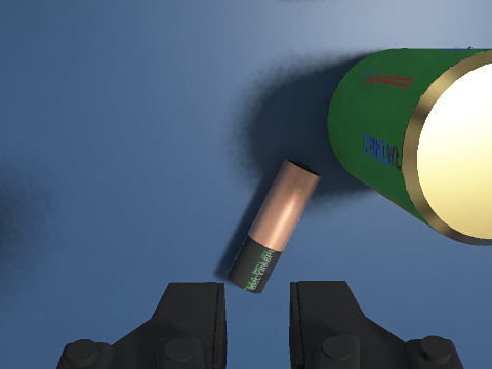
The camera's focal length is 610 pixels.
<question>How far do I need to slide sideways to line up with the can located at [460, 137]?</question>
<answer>Right 0.074m</answer>
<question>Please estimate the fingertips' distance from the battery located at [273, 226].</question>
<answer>0.196m</answer>
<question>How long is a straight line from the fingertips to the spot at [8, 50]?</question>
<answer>0.231m</answer>
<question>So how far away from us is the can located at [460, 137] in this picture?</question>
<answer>0.220m</answer>
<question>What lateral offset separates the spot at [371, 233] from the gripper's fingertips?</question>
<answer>Right 0.066m</answer>
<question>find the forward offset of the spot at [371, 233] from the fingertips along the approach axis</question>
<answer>0.195m</answer>
